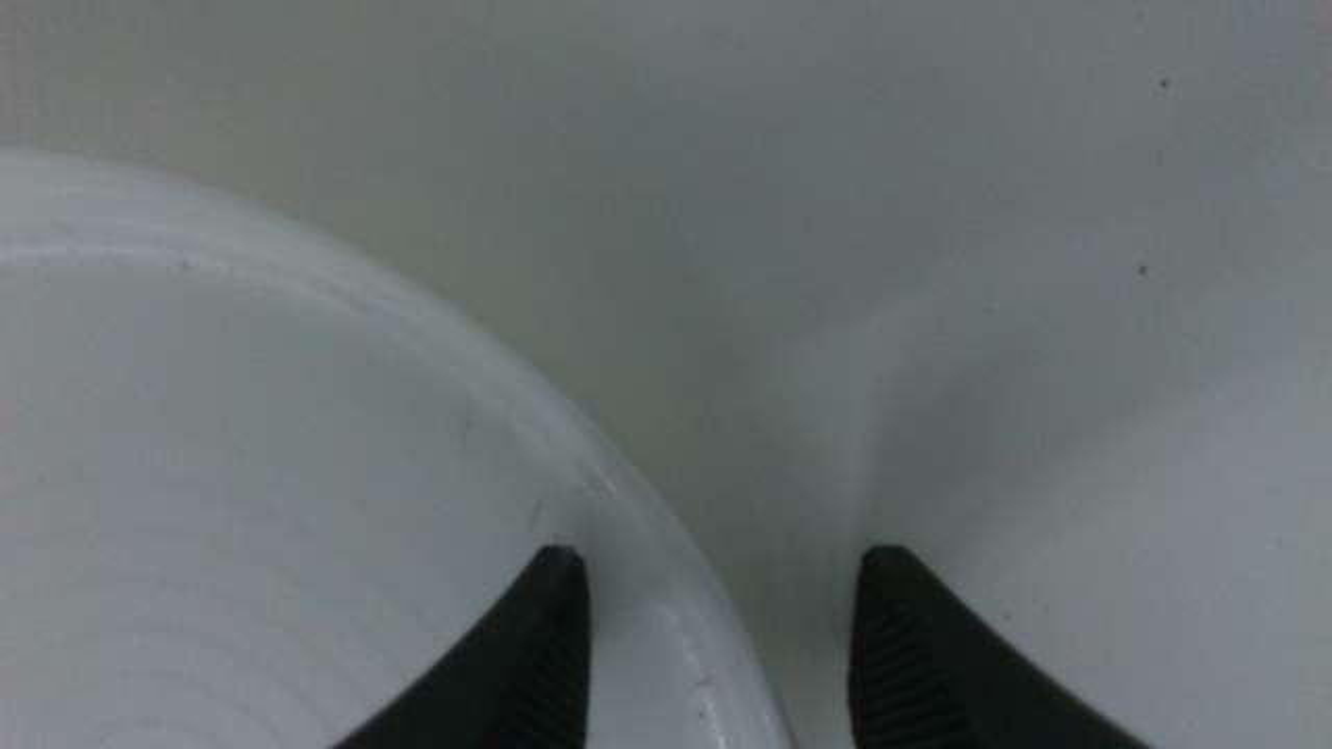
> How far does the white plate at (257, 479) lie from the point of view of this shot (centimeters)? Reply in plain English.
The white plate at (257, 479) lies at roughly 12.4 centimetres from the camera.
